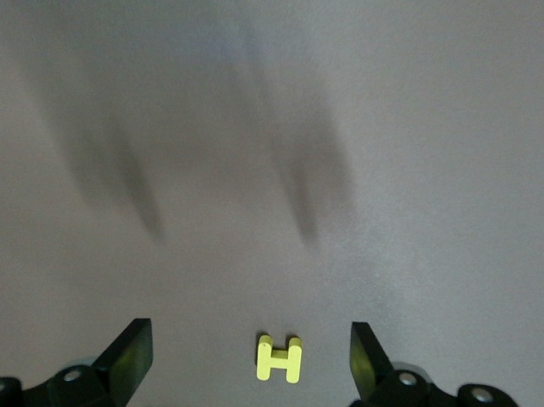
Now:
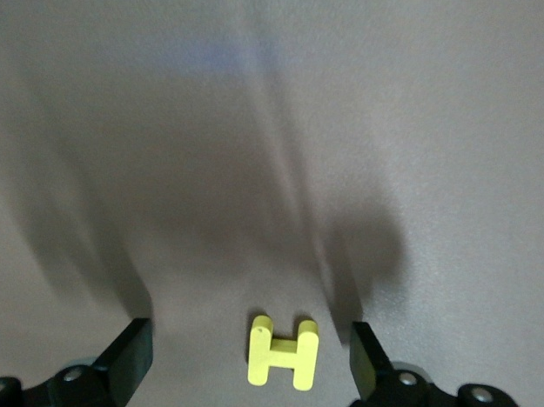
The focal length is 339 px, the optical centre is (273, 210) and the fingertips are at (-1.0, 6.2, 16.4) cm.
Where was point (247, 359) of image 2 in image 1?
[256, 363]
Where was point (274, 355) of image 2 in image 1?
[273, 360]
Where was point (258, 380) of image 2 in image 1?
[263, 377]
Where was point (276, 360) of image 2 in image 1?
[275, 363]
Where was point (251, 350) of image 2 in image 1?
[258, 357]
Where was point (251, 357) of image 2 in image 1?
[259, 362]
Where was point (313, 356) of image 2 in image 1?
[298, 361]
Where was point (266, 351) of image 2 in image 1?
[268, 358]
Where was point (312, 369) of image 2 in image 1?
[298, 369]
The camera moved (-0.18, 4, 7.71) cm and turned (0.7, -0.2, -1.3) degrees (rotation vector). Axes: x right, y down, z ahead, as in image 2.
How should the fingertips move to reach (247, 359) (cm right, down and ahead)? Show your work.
Same point in image 1: (256, 363)
Lens distortion: small
Without the rotation = (256, 363) rotated by (-0.7, 0.2, 1.3) degrees = (254, 368)
Parallax in y = 368 − 359 = 9 px, too small to triangulate
Estimated depth ≈ 15.6 cm
Right of the camera = (x − centre x) × depth / focal length = (247 − 273) × 15.6 / 339 = -1.2 cm
Down from the camera = (y − centre y) × depth / focal length = (359 − 210) × 15.6 / 339 = 6.9 cm
Offset = (right, down, depth) − fingertips = (-1.2, 6.9, 15.6) − (-1.0, 6.2, 16.4) = (-0.2, 0.7, -0.8) cm
Would closing now pinch that exact spot? yes
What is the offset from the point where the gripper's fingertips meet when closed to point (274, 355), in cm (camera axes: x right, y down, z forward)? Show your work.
Same point in image 1: (273, 360)
Lens distortion: small, but there's too little parallax to triangulate reliably
Estimated depth ≈ 14.5 cm
Right of the camera = (x − centre x) × depth / focal length = (274 − 273) × 14.5 / 339 = 0.0 cm
Down from the camera = (y − centre y) × depth / focal length = (355 − 210) × 14.5 / 339 = 6.2 cm
Offset = (right, down, depth) − fingertips = (0.0, 6.2, 14.5) − (-1.0, 6.2, 16.4) = (1.0, 0.0, -1.9) cm
Would closing now pinch that exact spot? yes
